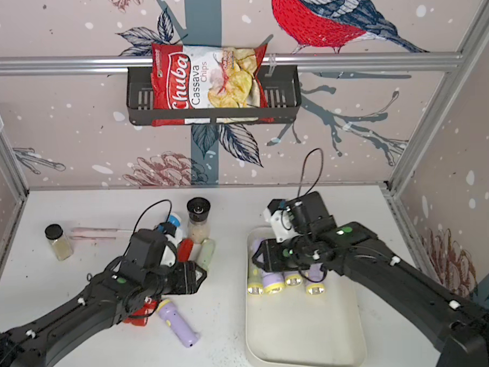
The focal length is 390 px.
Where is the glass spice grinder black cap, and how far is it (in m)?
(198, 208), 1.024 m
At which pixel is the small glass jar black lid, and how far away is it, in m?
(62, 247), 1.025 m
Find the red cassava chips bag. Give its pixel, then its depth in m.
(183, 77), 0.886 m
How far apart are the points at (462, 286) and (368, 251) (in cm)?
59.7
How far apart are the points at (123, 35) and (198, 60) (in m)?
0.20
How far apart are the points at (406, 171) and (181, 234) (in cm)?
72.9
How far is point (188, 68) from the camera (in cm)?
87.4
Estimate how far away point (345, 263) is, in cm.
59.8
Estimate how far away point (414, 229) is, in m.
1.18
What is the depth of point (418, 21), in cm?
89.8
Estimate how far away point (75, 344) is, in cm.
53.8
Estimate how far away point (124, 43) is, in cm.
93.4
